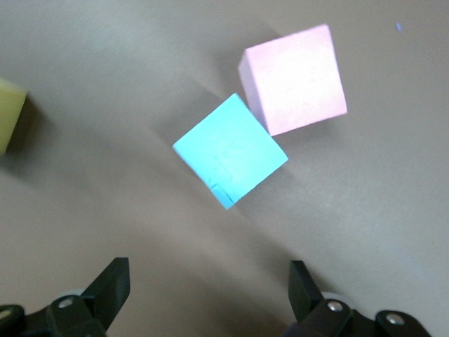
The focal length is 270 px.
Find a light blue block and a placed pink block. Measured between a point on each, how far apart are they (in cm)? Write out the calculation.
Light blue block: at (229, 150), depth ≈ 19.6 cm
Placed pink block: at (289, 73), depth ≈ 19.0 cm
Offset in the image plane ≈ 6.8 cm
Depth offset = 19.6 - 19.0 = 0.6 cm
Distance = sqrt(offset in the image plane^2 + depth offset^2) = sqrt(6.8^2 + 0.6^2) = 6.8 cm
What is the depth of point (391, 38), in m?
0.249
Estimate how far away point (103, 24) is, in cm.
23.4
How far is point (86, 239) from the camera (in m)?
0.257
